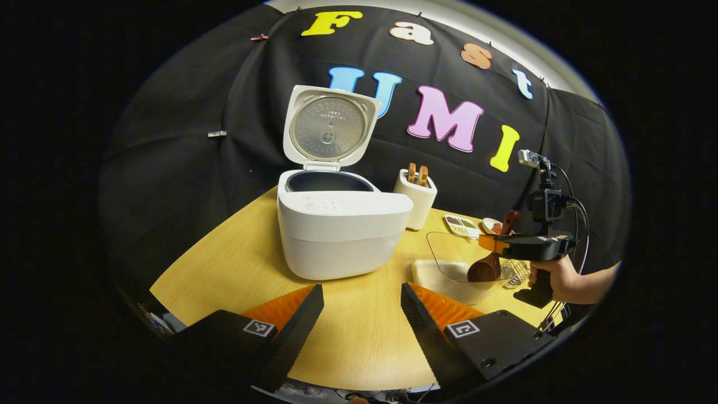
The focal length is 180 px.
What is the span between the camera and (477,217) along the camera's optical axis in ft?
2.845

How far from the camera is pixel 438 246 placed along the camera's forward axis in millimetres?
507

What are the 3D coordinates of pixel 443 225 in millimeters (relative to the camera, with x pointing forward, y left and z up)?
(640, -325, -83)

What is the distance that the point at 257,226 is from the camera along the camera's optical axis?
42.4 centimetres

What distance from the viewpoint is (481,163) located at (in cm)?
73.8

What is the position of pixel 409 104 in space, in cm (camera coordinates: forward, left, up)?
(64.5, -21.7, 50.8)

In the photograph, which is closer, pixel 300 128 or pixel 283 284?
pixel 283 284

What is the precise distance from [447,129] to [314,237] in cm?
78.2

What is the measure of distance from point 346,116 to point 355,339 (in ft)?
1.786

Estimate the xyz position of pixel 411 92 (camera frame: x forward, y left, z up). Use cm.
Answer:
(62.0, -22.9, 57.0)

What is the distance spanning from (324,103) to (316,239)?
36.3 centimetres

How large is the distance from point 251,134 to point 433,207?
0.982 meters

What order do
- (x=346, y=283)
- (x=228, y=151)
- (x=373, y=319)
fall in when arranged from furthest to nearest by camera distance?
1. (x=228, y=151)
2. (x=346, y=283)
3. (x=373, y=319)

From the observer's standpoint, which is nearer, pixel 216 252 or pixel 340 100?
pixel 216 252

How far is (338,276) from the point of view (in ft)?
1.019

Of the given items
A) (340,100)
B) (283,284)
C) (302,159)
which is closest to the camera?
(283,284)

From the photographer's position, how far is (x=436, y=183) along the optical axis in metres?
0.793

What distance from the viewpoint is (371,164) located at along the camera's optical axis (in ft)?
2.523

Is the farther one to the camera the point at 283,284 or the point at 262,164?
the point at 262,164

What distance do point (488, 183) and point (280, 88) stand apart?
1.175m

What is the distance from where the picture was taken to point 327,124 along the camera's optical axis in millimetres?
415

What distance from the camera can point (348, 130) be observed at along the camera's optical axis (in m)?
0.446

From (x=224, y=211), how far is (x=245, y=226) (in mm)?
553
